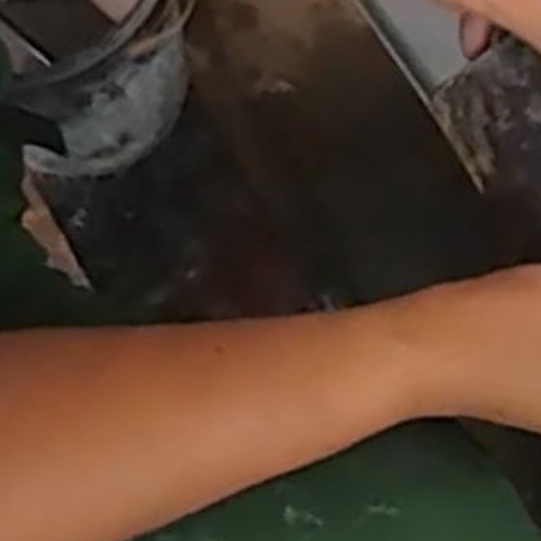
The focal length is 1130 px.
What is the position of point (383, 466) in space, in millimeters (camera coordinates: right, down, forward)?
(43, 75, 431)

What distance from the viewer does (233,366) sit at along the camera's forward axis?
39.1 centimetres

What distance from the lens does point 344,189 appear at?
58.28 inches

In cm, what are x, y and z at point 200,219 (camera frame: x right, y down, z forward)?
(-6.0, -4.4, 98.6)

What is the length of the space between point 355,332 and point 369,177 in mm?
1091

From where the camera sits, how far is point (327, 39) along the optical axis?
4.982 feet

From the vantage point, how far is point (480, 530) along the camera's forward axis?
0.432 meters

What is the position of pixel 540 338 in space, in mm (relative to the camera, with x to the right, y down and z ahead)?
(98, 25, 408)

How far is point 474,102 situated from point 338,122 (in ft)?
3.387

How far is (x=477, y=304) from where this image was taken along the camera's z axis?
41.3cm

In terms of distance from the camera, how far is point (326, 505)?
424mm

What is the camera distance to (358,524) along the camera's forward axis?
16.63 inches

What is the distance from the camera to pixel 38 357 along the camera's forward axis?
1.256 ft

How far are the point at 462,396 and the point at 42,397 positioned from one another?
14.8cm

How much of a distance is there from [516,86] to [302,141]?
3.422 ft

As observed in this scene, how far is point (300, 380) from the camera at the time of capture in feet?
1.291
